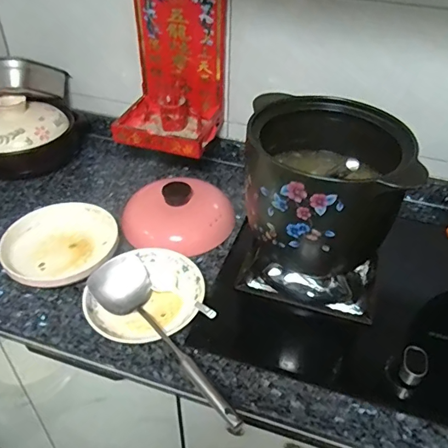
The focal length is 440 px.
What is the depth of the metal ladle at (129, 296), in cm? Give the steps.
Opposite edges: (113, 257), (231, 434)
True span ≈ 34.0 cm
Span in the image = √((231 − 113)² + (434 − 257)²) = 213 px
Distance = focal length × true span / span in the image = 440 × 34.0 / 213 = 70.2 cm
